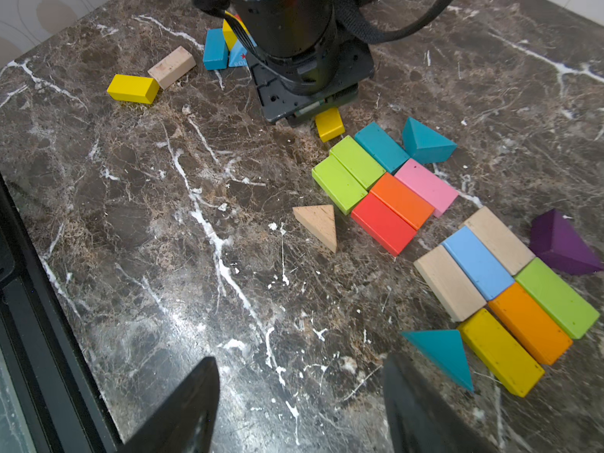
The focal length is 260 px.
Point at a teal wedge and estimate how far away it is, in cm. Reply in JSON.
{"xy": [446, 354], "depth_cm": 20.3}
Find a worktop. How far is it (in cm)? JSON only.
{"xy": [174, 271], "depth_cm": 27.5}
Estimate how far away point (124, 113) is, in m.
0.356
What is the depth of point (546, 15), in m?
0.354
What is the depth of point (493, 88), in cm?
32.1
